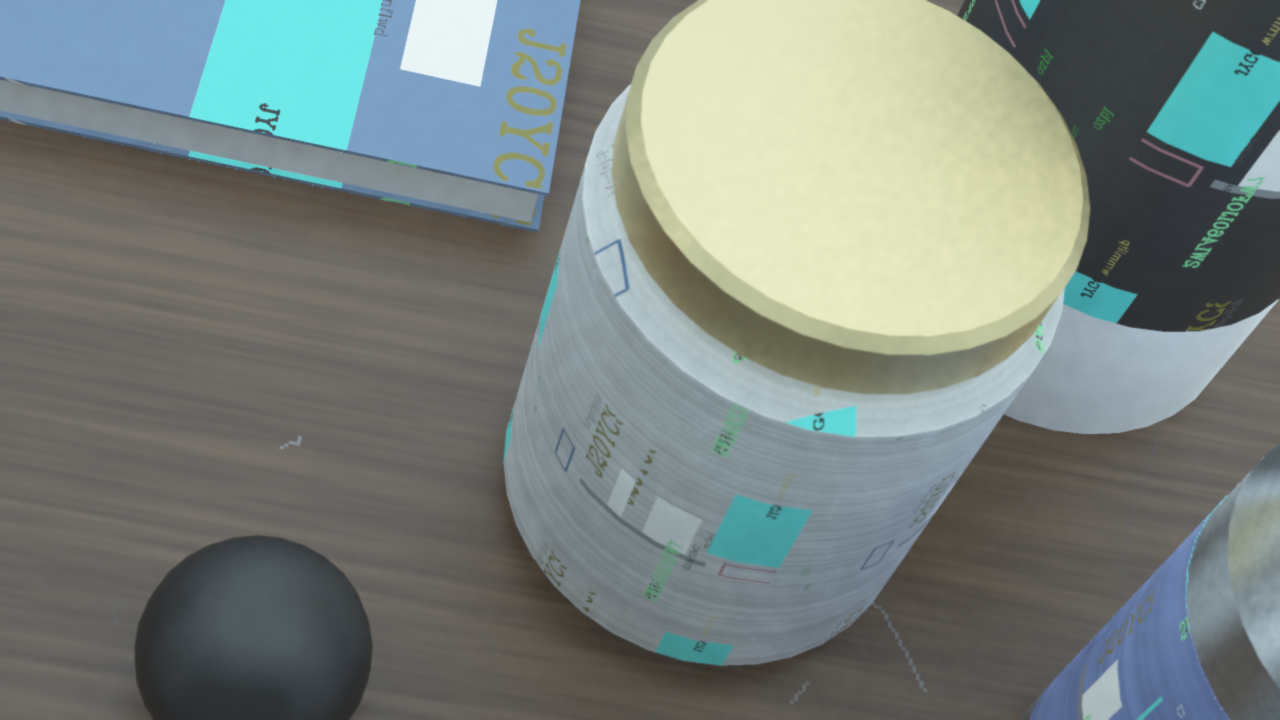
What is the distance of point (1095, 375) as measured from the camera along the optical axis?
0.399 m

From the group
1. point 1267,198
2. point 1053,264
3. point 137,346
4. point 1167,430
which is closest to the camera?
point 1053,264

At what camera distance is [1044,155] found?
0.307 m

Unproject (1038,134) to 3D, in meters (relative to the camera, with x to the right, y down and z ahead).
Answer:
(0.064, -0.036, 0.309)

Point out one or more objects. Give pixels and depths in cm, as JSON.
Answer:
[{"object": "jar", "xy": [786, 317], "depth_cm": 28.0}]

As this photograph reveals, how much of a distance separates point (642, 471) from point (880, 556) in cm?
4.9

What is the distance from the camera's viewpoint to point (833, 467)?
0.302 meters

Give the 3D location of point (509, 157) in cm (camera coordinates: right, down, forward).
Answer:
(-2.8, -4.3, 40.9)

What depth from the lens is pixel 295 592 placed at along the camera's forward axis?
31.7 cm

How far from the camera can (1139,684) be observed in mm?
310

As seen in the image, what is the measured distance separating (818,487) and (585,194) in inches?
2.34

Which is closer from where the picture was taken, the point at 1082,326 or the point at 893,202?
the point at 893,202

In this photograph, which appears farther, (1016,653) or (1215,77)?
(1016,653)

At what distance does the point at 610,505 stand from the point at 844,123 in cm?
7.8

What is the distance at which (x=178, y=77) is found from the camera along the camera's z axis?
1.319ft

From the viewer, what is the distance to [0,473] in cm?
36.0

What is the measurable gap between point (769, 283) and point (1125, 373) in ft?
0.469

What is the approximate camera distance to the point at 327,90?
409 mm
